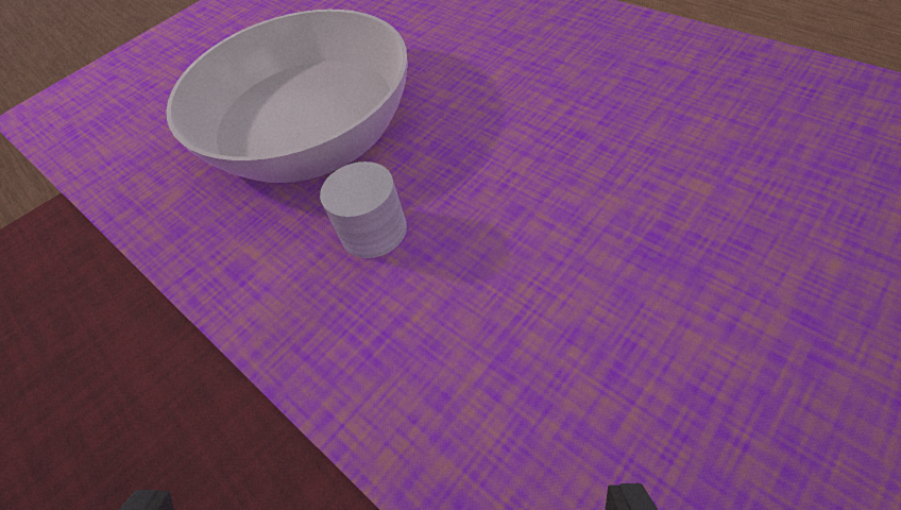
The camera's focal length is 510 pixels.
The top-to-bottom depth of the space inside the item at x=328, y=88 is 2.8 centimetres.
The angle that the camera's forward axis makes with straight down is 37 deg.
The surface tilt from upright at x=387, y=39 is 17 deg.
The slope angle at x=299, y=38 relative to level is 65 deg.
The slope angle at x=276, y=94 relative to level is 0 deg.
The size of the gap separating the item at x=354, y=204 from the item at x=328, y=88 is 2.1 centimetres.
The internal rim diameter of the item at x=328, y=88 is 13.6 centimetres.
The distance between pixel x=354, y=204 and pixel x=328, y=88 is 13.8 centimetres.
